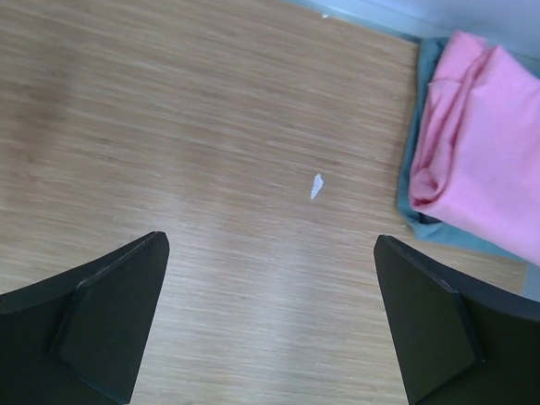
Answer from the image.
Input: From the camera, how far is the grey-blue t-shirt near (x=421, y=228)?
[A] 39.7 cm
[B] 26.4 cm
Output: A
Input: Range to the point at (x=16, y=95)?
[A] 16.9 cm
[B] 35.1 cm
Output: B
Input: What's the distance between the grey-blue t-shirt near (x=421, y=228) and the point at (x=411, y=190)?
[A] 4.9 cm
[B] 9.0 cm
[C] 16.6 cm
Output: A
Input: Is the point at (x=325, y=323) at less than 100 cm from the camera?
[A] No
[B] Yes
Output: B
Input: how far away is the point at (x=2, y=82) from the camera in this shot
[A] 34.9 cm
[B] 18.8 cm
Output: A
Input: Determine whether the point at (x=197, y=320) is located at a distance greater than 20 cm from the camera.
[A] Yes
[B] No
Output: A
